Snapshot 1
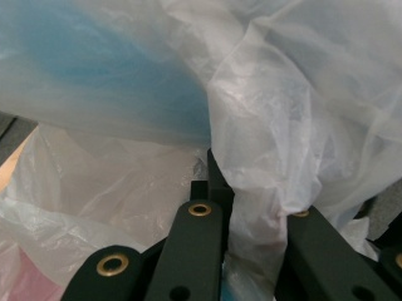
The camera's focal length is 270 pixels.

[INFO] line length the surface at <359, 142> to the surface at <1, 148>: 1519 mm.
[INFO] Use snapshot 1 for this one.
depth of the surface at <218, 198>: 81 mm.
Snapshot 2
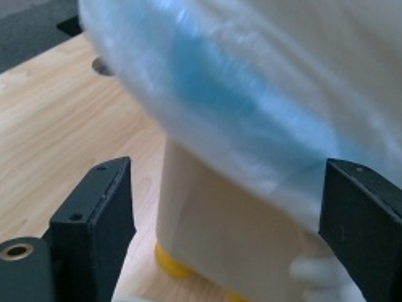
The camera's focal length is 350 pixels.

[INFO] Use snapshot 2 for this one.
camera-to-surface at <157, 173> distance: 401 mm.
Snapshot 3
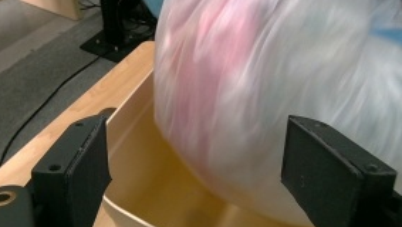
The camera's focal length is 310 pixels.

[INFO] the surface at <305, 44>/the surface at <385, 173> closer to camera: The surface at <385, 173>.
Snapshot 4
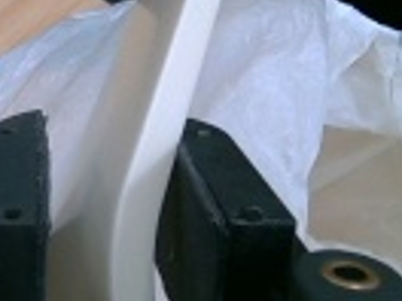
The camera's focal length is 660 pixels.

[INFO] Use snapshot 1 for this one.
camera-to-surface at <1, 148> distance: 1260 mm.
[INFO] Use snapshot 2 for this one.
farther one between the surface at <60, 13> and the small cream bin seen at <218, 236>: The surface at <60, 13>.
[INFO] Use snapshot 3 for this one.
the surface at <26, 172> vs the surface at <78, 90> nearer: The surface at <26, 172>.
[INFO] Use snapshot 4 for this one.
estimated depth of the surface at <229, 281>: 78 mm.
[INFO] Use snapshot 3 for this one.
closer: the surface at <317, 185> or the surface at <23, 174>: The surface at <317, 185>.
